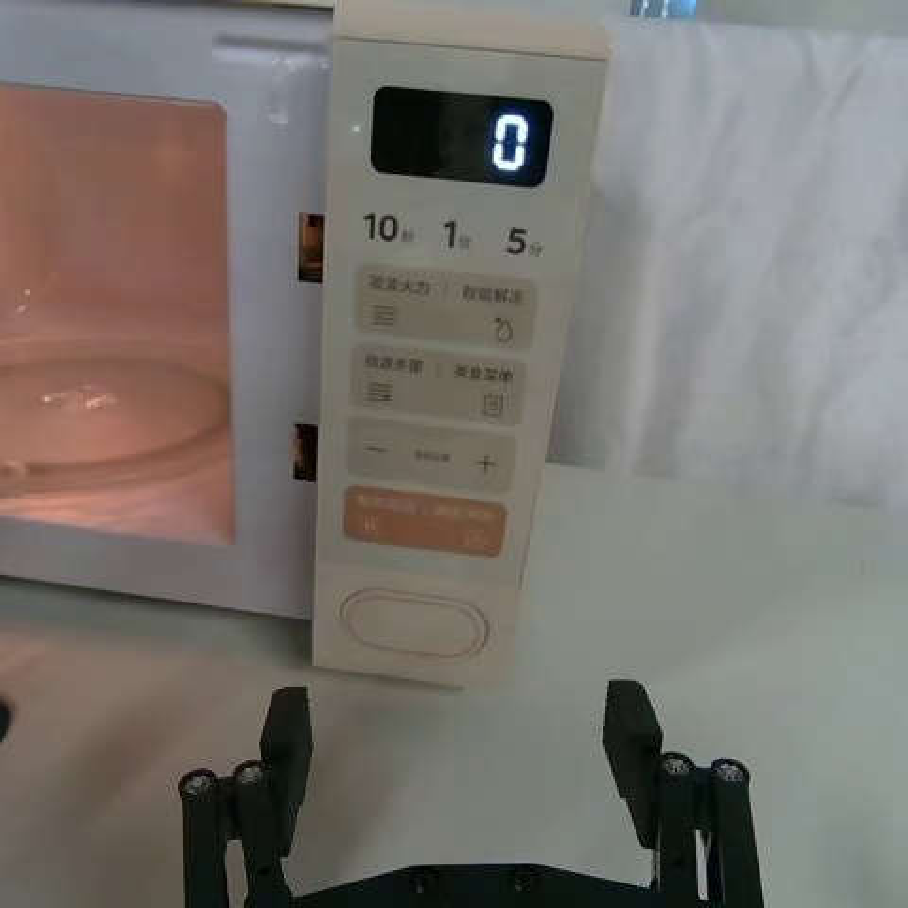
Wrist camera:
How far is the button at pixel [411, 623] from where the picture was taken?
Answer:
approx. 29.2 centimetres
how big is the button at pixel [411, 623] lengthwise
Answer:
approx. 5.8 centimetres
